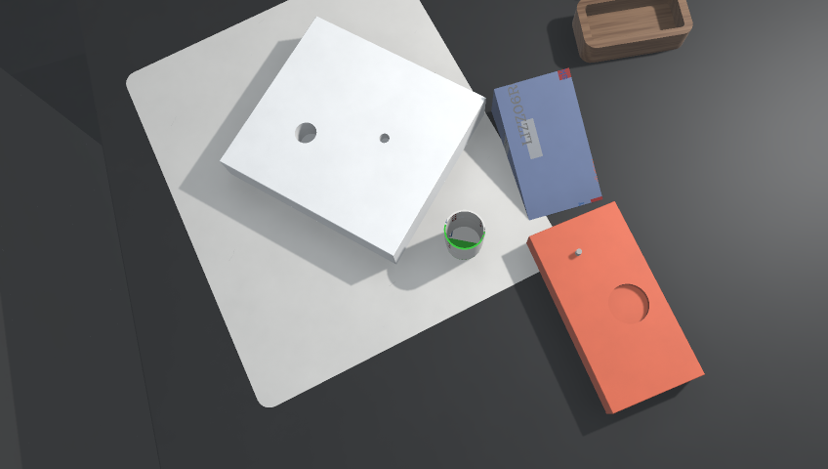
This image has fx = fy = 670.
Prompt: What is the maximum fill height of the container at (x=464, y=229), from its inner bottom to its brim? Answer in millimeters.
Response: About 50 mm

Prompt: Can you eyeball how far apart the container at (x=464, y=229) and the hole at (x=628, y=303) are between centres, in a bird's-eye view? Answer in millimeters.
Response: About 178 mm

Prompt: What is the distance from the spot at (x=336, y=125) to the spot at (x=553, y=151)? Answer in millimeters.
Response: About 235 mm

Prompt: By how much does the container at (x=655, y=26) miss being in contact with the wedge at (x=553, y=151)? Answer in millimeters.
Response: About 47 mm

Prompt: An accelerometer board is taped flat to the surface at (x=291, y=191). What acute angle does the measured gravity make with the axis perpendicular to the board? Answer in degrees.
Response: About 0°

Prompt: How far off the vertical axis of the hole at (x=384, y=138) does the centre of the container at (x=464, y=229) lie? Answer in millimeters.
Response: About 135 mm

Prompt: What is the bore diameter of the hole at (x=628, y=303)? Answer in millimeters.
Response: About 40 mm

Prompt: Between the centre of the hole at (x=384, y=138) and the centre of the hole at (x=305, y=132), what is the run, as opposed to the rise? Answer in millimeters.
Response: About 86 mm

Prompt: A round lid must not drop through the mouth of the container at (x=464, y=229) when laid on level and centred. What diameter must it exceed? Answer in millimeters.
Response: About 38 mm

